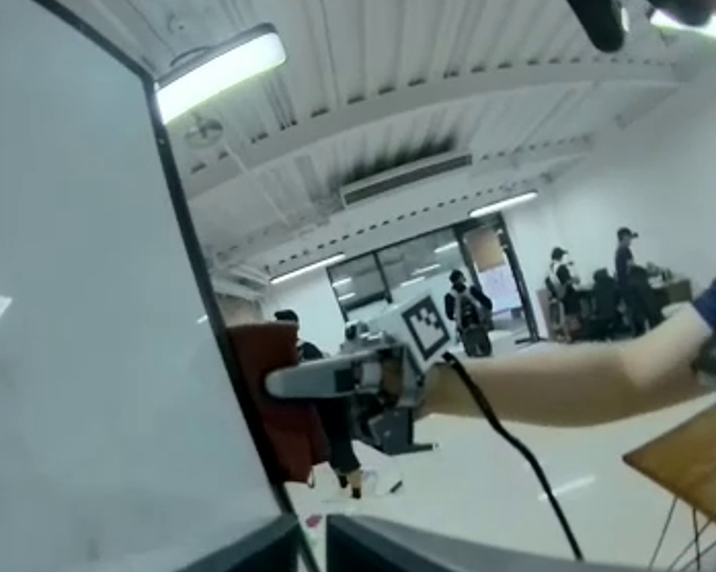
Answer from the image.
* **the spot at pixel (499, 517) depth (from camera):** 131 cm
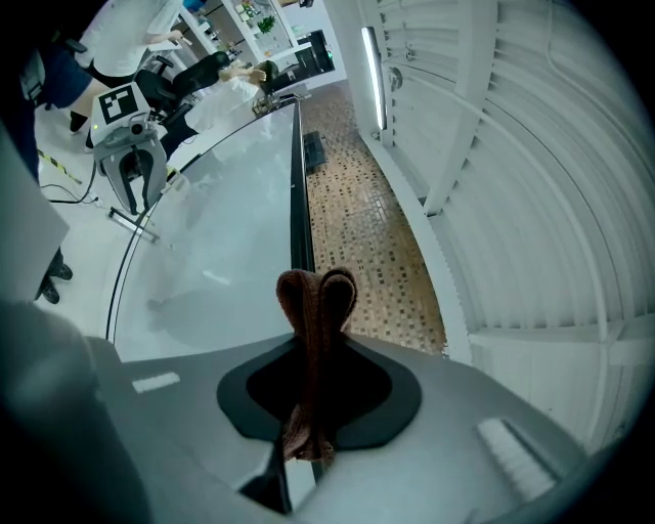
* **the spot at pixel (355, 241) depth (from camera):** 181 cm
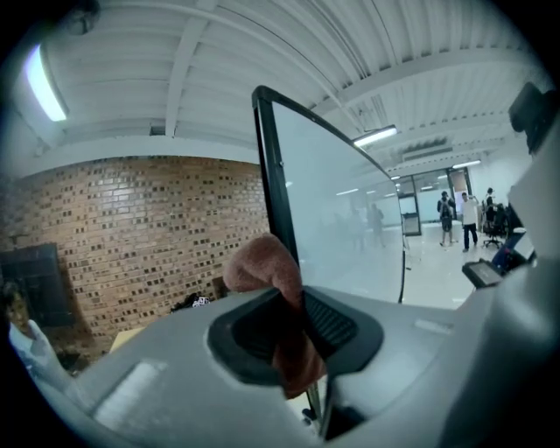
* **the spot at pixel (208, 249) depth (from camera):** 124 cm
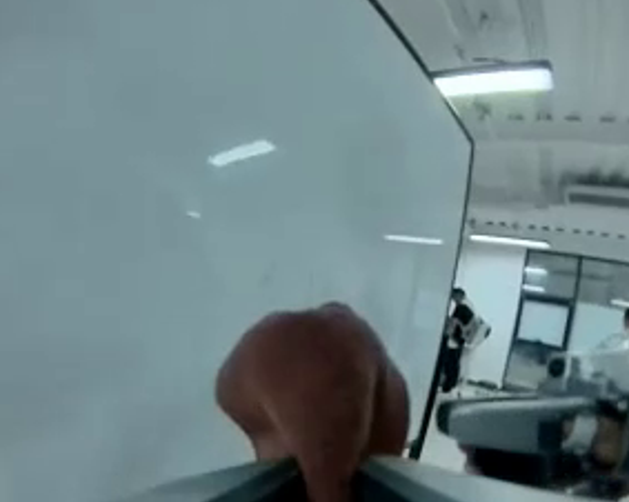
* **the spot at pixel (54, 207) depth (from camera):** 23 cm
